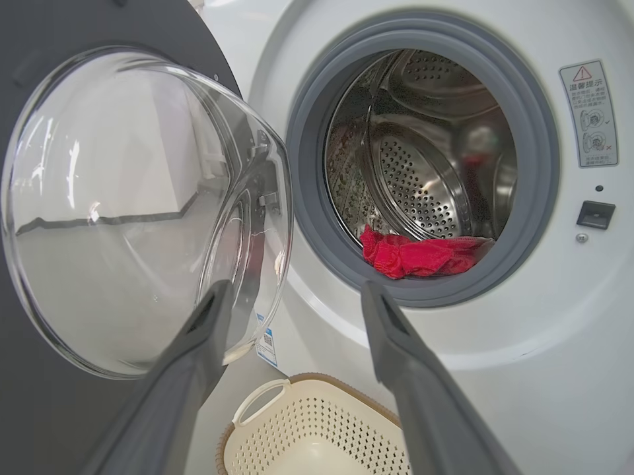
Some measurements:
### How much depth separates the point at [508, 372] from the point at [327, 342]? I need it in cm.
Approx. 18.8 centimetres

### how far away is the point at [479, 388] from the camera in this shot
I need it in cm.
Approx. 39.3 centimetres

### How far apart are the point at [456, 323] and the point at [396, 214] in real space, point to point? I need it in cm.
Approx. 42.7 centimetres

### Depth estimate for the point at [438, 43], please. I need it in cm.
Approx. 30.7 centimetres

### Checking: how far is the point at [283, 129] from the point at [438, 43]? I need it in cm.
Approx. 23.3 centimetres

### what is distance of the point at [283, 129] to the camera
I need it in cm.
Approx. 47.2 centimetres

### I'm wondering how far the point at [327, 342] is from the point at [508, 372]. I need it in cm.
Approx. 26.8 centimetres

